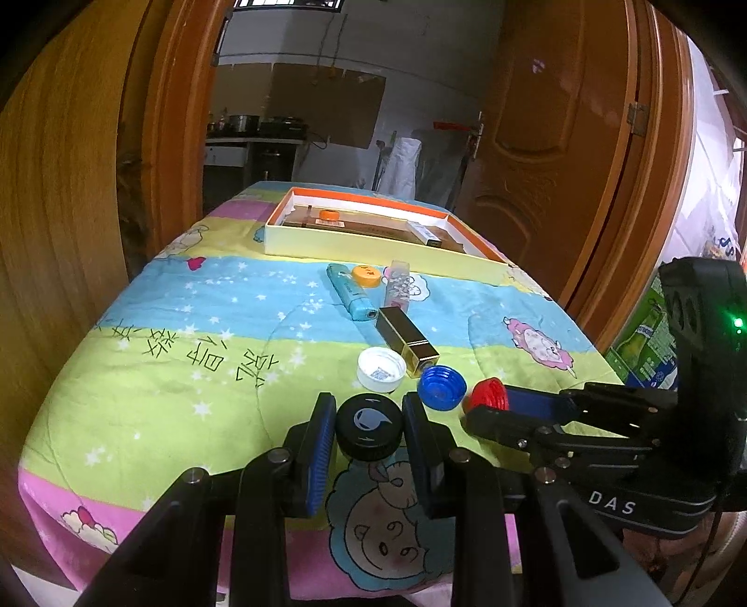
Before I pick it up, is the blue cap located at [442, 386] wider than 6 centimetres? No.
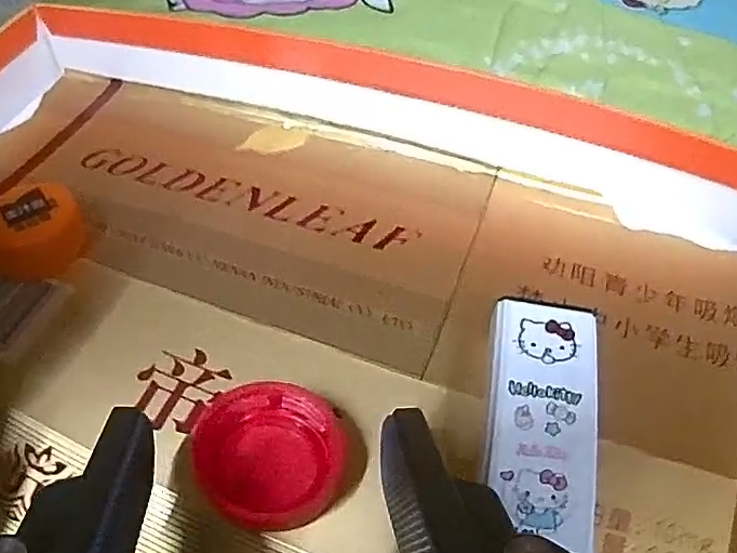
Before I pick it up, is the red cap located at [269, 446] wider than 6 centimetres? No.
